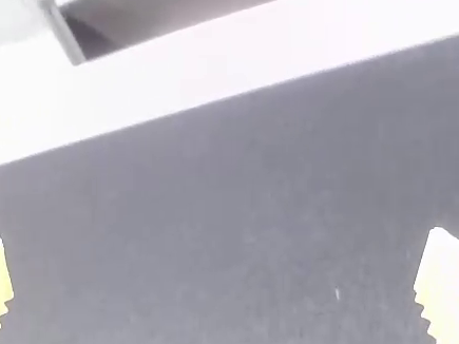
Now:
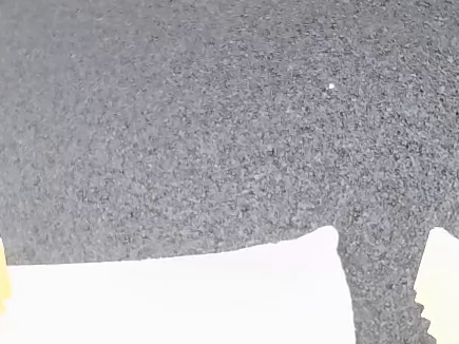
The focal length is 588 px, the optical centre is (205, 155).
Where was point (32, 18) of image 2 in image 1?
[134, 237]
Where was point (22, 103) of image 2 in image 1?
[130, 294]
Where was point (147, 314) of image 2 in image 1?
out of view
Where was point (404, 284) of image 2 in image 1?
out of view
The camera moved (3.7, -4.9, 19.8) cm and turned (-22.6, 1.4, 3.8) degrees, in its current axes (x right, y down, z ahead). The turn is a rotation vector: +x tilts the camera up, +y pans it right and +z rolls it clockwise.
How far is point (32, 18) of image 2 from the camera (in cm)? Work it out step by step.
In image 1: (134, 237)
Lens distortion: too large to triangulate
Depth by eye ≈ 41.6 cm
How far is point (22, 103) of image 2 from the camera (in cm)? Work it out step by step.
In image 1: (130, 294)
Lens distortion: too large to triangulate
Depth by eye ≈ 37.9 cm
